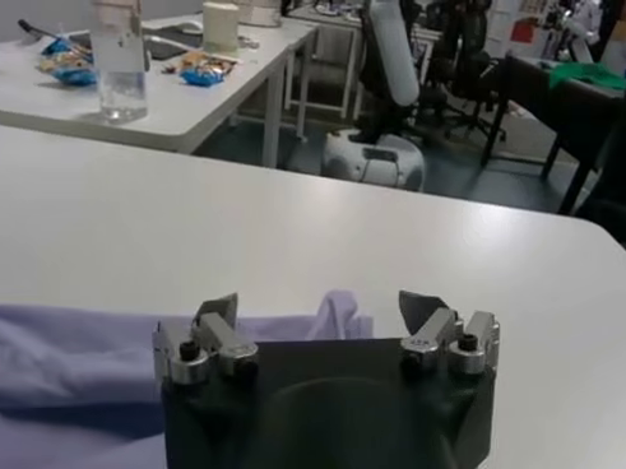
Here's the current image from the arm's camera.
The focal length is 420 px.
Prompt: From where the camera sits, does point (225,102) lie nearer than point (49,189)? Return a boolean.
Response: False

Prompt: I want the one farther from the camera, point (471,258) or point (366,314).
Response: Point (471,258)

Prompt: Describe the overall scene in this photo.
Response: A dark gripper with two metal-jointed fingers is held over a white table, with a piece of lavender fabric lying at the left and bunched up between the fingers. Behind it is a cluttered room with another white table holding a clear bottle and colourful packets. Farther back are a white and grey machine on the floor, dark furniture and other equipment.

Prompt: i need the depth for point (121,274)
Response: 34.4 centimeters

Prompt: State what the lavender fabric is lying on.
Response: The lavender fabric is lying on the white table in the foreground.

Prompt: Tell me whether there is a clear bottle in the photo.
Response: Yes, there is.

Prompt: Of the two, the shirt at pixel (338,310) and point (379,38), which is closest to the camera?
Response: The shirt at pixel (338,310)

